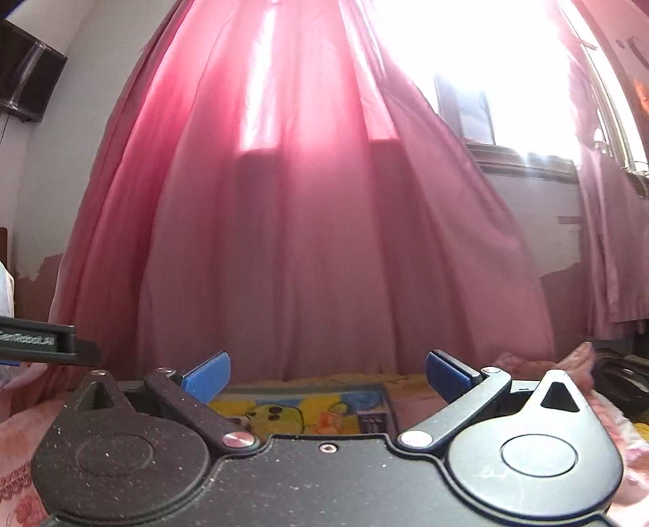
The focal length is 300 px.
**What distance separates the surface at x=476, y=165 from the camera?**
About 18.0 inches

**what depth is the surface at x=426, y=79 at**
About 25.3 inches

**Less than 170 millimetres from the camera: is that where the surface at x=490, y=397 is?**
Yes

